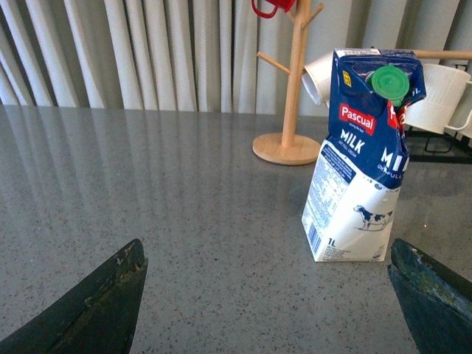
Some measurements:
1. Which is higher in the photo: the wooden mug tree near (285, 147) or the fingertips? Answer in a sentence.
The wooden mug tree near (285, 147) is higher in the photo.
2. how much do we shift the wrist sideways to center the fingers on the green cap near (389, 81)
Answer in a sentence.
Measured left/right from the fingertips, the green cap near (389, 81) sits 11 cm to the right.
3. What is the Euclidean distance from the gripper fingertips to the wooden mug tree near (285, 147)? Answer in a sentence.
The Euclidean distance from the gripper fingertips to the wooden mug tree near (285, 147) is 45 cm.
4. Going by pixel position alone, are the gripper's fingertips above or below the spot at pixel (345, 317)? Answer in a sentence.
The gripper's fingertips appear above the spot at pixel (345, 317) in the image.
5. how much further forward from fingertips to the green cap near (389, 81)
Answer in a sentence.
The approach-axis offset between the TCP and the green cap near (389, 81) is 15 cm.
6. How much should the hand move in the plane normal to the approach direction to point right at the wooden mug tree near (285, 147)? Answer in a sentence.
The sideways and vertical offset from the gripper's axis to the wooden mug tree near (285, 147) is 8 cm to the right and 14 cm down.
